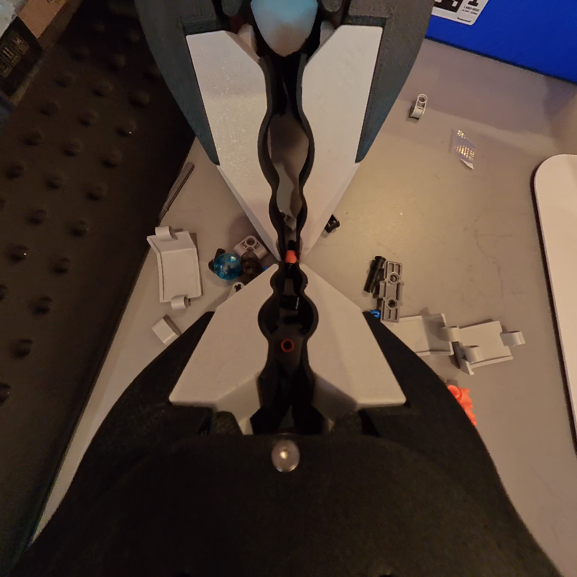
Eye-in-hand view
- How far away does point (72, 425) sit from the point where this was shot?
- It's about 127 mm away.
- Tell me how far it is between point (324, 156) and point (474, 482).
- ~112 mm
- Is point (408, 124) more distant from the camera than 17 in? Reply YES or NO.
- NO
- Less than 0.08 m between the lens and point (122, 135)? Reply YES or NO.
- NO
